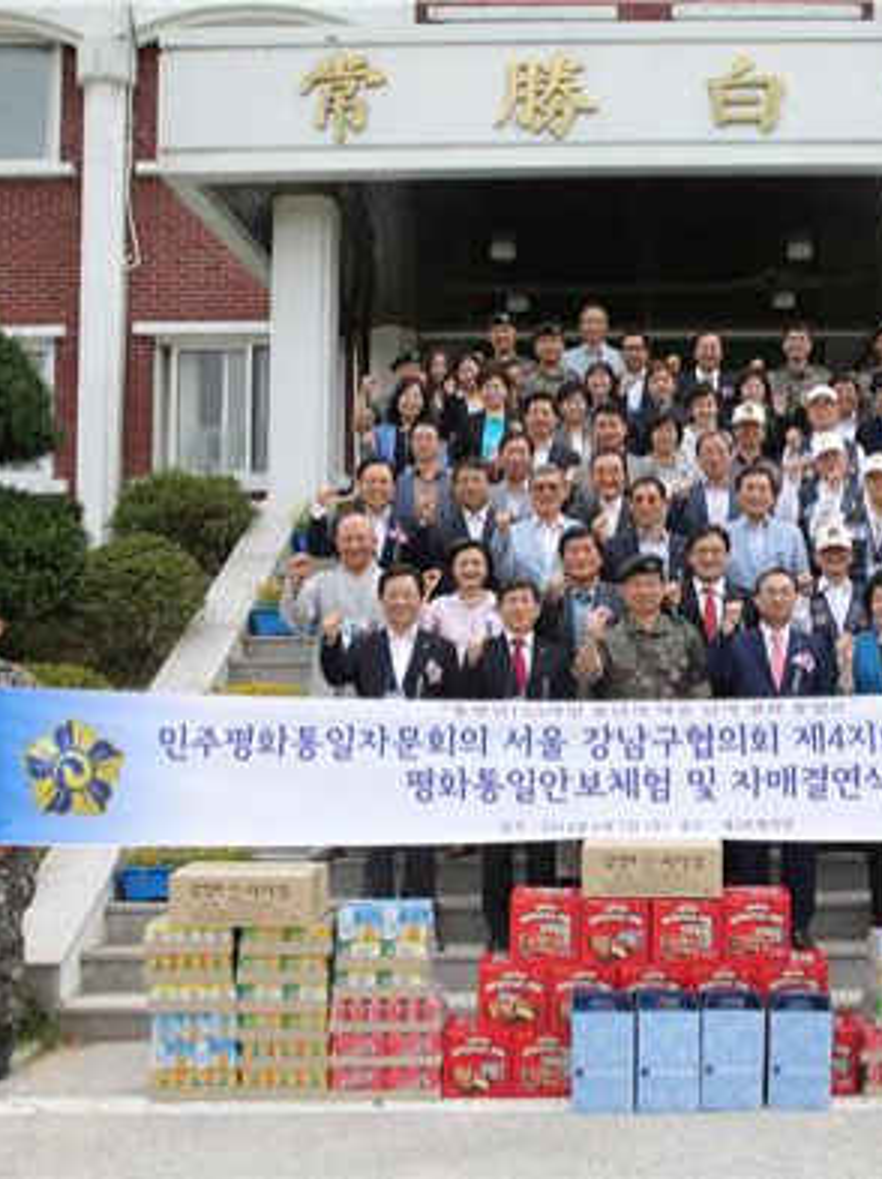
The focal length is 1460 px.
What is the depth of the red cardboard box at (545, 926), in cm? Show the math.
Edge pixels: (509, 920), (582, 920)
True size ≈ 29.3 cm
Size in the image = 582 - 509 = 73 px
Distance = focal length × true size / size in the image = 1460 × 29.3 / 73 = 586.0 cm
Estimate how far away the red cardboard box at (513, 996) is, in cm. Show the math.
Edge pixels: (507, 954), (507, 1028)
True size ≈ 29.8 cm
Size in the image = 1028 - 954 = 74 px
Distance = focal length × true size / size in the image = 1460 × 29.8 / 74 = 587.9 cm
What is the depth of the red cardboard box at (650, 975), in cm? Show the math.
Edge pixels: (616, 983), (684, 983)
True size ≈ 27.3 cm
Size in the image = 684 - 616 = 68 px
Distance = focal length × true size / size in the image = 1460 × 27.3 / 68 = 586.1 cm
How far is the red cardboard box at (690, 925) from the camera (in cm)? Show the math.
Edge pixels: (650, 928), (722, 928)
True size ≈ 29.3 cm
Size in the image = 722 - 650 = 72 px
Distance = focal length × true size / size in the image = 1460 × 29.3 / 72 = 594.1 cm
